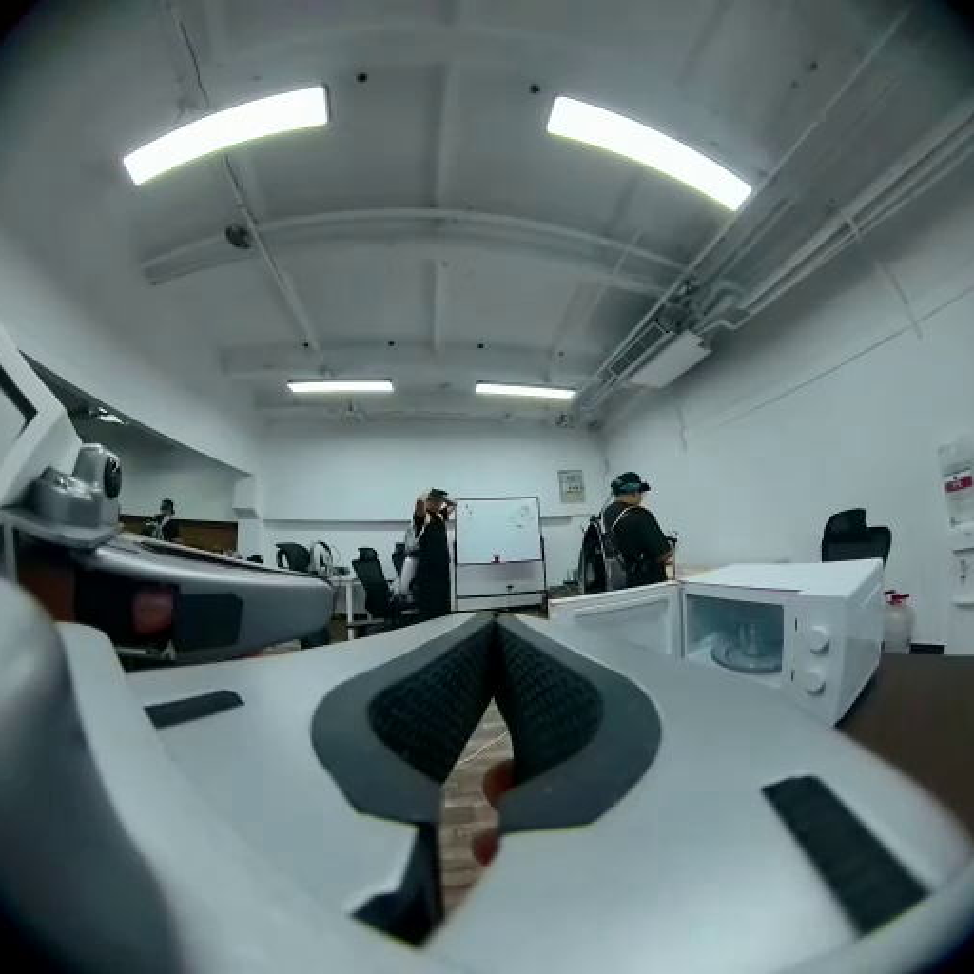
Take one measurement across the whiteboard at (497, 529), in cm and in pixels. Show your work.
True size ≈ 86.7 cm
Edges: (496, 500), (499, 562)
Size in pixels = √((499 − 496)² + (562 − 500)²) = 62 px
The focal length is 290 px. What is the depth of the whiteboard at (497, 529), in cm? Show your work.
Depth = focal length × true size / size in pixels = 290 × 86.7 / 62 = 405.5 cm
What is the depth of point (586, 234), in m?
1.875
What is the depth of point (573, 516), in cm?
456.4
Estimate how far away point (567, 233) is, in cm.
186.6
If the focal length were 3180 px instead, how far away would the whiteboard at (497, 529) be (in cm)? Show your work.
Depth = focal length × true size / size in pixels = 3180 × 86.7 / 62 = 4446.9 cm
